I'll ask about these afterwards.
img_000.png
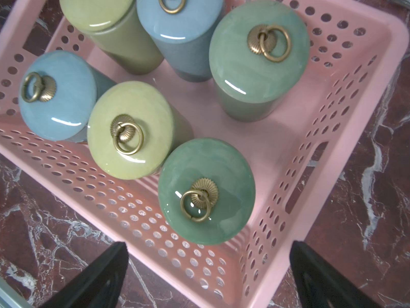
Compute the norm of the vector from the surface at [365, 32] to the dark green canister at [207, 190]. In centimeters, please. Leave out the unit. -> 17.9
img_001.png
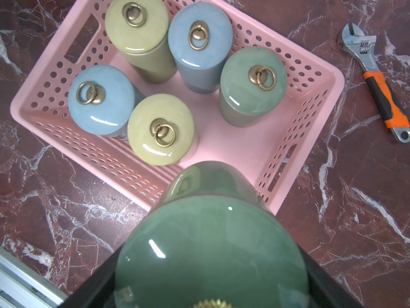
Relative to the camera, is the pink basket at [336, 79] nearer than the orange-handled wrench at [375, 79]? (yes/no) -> yes
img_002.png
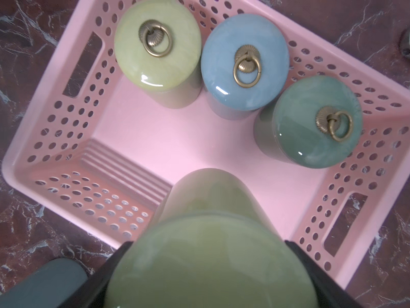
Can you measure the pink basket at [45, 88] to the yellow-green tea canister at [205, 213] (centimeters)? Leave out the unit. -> 19.9
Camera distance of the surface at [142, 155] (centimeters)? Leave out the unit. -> 24.6
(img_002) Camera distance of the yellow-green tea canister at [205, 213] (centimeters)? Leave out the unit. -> 6.0
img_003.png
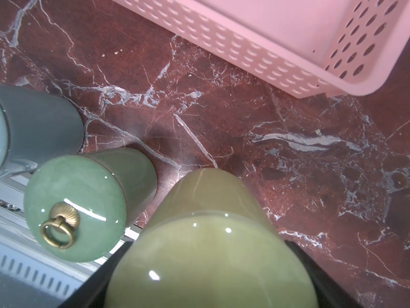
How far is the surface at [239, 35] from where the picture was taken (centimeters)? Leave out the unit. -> 11.7
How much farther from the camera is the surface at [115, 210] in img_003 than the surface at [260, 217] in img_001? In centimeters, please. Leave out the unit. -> 6.5
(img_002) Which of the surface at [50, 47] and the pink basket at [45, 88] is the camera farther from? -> surface at [50, 47]
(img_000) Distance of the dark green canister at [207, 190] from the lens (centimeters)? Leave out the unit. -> 12.6
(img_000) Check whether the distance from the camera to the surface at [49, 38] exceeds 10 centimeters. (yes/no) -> yes
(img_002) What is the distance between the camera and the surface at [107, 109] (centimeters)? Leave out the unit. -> 24.4
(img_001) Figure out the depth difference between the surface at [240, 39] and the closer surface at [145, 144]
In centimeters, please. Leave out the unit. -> 4.7
